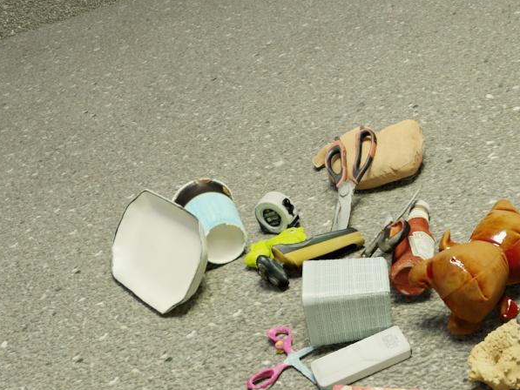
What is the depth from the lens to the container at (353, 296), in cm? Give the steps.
Edge pixels: (301, 300), (391, 300)
Real span across the view ≈ 11.7 cm
Apparent span = 391 − 301 = 90 px
Focal length ≈ 800 px
Depth = focal length × real span ÷ apparent span = 800 × 11.7 ÷ 90 = 104.0 cm
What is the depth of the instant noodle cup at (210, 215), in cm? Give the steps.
Edge pixels: (192, 180), (237, 258)
Real span across the view ≈ 14.5 cm
Apparent span = √((237 − 192)² + (258 − 180)²) = 90 px
Depth = focal length × real span ÷ apparent span = 800 × 14.5 ÷ 90 = 128.9 cm
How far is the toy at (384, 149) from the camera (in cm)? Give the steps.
Edge pixels: (313, 163), (423, 146)
Real span across the view ≈ 19.1 cm
Apparent span = √((423 − 313)² + (163 − 146)²) = 111 px
Depth = focal length × real span ÷ apparent span = 800 × 19.1 ÷ 111 = 137.7 cm
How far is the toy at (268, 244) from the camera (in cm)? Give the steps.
Edge pixels: (244, 262), (303, 228)
Real span across the view ≈ 10.7 cm
Apparent span = √((303 − 244)² + (262 − 228)²) = 68 px
Depth = focal length × real span ÷ apparent span = 800 × 10.7 ÷ 68 = 125.9 cm
